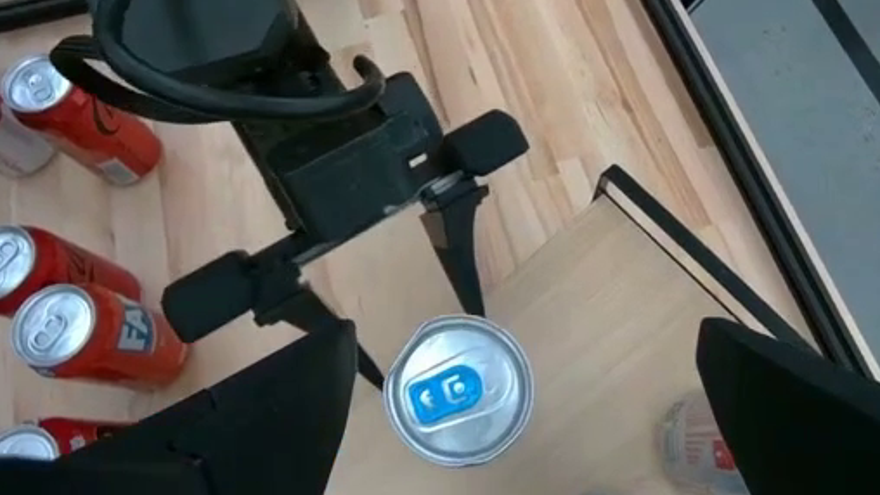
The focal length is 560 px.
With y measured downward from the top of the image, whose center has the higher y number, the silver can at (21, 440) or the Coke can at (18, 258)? the silver can
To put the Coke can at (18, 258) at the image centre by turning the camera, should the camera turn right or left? left
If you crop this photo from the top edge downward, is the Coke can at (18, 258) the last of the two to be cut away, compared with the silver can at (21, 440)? no
